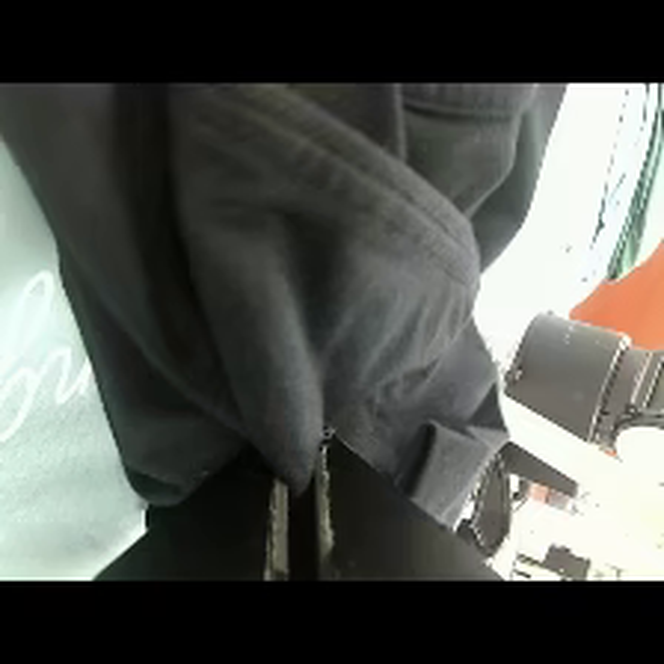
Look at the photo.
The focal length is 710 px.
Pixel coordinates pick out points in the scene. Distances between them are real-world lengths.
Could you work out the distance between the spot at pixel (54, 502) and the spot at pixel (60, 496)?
0.2 centimetres

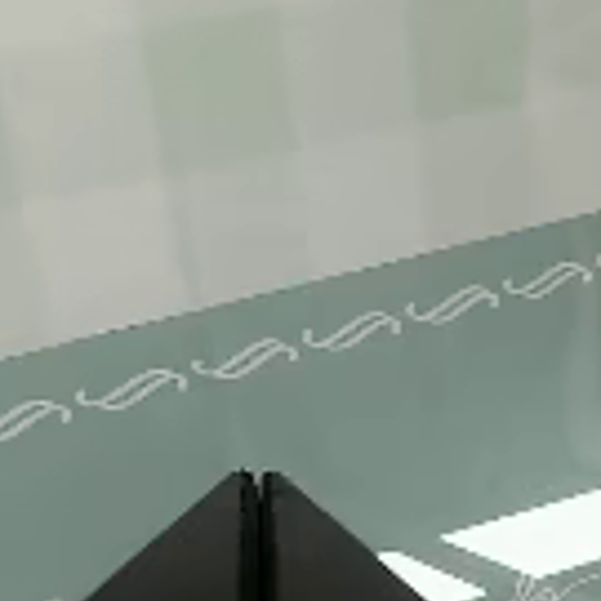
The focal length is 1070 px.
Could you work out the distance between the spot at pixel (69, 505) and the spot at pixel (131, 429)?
2.8 centimetres

